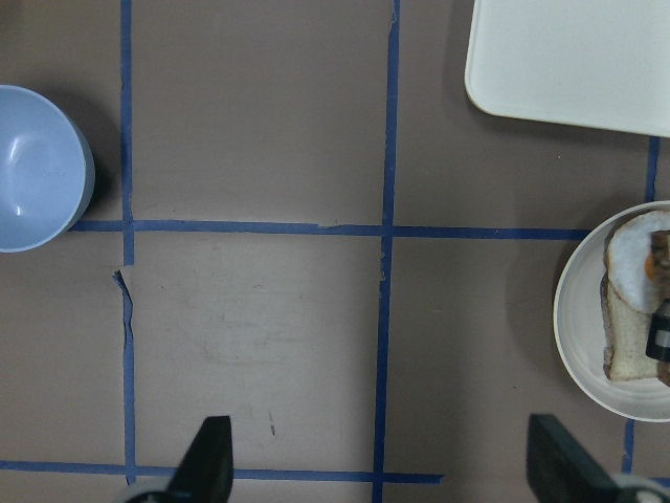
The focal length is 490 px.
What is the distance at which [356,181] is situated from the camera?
448 mm

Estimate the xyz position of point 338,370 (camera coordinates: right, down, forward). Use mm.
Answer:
(1, 112, 463)

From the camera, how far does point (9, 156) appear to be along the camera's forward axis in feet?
1.434

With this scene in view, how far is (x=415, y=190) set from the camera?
44.9 centimetres

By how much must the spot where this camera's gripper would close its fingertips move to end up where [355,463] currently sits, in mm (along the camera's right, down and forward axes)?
(5, 146, 311)

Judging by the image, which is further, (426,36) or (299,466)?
(299,466)

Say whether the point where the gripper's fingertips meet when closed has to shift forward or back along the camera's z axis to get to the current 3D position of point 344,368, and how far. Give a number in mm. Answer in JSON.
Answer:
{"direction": "forward", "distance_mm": 303}

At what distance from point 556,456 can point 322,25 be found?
1.345 feet

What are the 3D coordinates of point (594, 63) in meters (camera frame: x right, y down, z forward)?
(0.231, -0.171, 0.437)

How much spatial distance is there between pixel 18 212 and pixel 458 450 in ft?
1.533

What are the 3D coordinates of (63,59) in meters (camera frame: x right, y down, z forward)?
(-0.249, -0.177, 0.440)

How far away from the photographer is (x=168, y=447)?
1.544 feet

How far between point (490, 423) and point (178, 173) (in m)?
0.379

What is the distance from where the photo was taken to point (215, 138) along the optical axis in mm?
445

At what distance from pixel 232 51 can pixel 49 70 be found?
168mm

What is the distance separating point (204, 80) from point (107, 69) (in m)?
0.089

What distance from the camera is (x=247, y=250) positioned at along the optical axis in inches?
17.87

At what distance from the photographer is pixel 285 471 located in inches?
18.60

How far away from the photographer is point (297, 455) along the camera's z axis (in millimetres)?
471

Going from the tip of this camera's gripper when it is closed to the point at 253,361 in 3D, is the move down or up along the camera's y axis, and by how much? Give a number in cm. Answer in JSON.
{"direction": "down", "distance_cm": 4.5}

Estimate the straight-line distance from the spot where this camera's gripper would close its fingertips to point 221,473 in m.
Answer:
0.052

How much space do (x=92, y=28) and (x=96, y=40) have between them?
0.011 m

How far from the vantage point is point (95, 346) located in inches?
18.19
